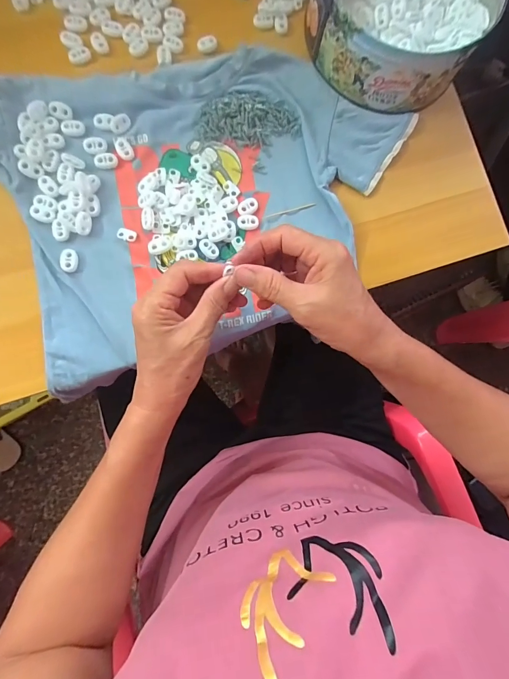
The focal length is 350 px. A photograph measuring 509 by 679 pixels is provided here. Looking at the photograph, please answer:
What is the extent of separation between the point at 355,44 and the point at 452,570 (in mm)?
436

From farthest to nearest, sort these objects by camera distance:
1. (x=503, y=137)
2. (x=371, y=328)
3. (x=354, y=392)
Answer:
1. (x=503, y=137)
2. (x=354, y=392)
3. (x=371, y=328)

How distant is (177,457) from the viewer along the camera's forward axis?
1.573ft

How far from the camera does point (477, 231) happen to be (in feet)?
1.316

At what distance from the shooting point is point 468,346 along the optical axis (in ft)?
2.916

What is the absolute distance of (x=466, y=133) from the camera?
0.414 metres

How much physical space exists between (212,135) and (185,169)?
48 millimetres

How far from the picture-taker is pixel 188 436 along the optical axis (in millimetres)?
491

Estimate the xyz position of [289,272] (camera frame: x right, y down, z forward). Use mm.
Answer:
(32, -61, 321)

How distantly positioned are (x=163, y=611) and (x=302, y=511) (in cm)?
11.2

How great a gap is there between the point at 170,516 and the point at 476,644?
328mm

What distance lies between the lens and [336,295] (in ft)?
0.845

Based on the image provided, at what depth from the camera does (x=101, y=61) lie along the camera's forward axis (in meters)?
0.365

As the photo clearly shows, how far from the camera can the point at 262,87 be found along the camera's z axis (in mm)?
380

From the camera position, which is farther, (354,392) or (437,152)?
(354,392)

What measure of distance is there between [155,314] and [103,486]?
0.141 m

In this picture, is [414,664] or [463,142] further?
[463,142]

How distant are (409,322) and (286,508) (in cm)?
76.8

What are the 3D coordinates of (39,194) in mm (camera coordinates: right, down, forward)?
(-212, -143, 343)

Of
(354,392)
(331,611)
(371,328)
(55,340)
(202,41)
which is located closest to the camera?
(331,611)

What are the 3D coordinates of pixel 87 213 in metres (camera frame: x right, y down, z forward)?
(-0.166, -0.125, 0.346)

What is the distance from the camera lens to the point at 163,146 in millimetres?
367

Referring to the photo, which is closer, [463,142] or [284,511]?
[284,511]
